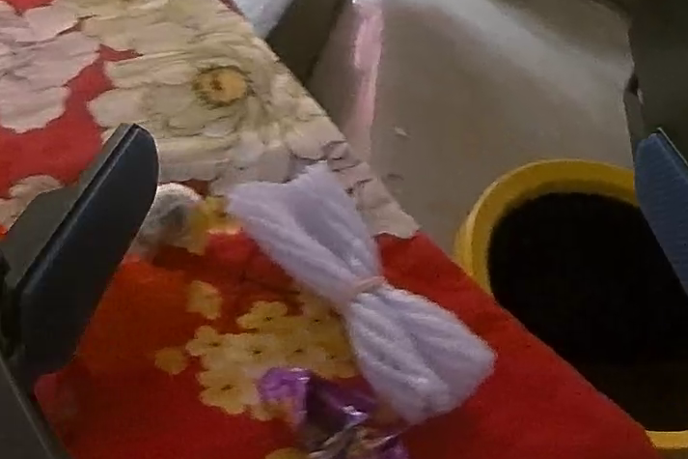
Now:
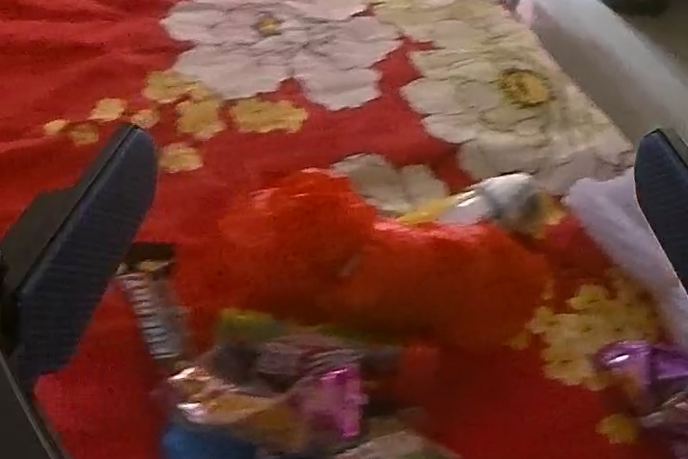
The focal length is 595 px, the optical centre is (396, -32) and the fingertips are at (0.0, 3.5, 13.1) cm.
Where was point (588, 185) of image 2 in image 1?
[251, 189]
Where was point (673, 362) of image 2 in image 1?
[337, 394]
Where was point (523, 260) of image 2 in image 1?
[146, 280]
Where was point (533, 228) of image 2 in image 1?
[185, 242]
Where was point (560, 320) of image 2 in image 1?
[225, 341]
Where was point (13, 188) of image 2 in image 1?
out of view
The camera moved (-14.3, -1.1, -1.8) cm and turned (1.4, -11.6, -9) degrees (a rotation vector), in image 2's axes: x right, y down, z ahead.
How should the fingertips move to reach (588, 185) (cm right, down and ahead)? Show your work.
Match in image 1: (251, 189)
Lens distortion: too large to triangulate
Depth by eye ~ 31.6 cm
Right of the camera ~ 11.1 cm
Down from the camera ~ 12.5 cm
Offset = (right, down, depth) - fingertips = (11.1, 12.5, 31.6) - (0.0, 3.5, 13.1) = (11.1, 9.0, 18.5) cm
Between the fingers? no
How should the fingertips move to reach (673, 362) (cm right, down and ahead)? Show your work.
Match in image 1: (337, 394)
Lens distortion: too large to triangulate
Depth by eye ~ 21.2 cm
Right of the camera ~ 13.0 cm
Down from the camera ~ 18.6 cm
Offset = (right, down, depth) - fingertips = (13.0, 18.6, 21.2) - (0.0, 3.5, 13.1) = (13.0, 15.1, 8.1) cm
Between the fingers? no
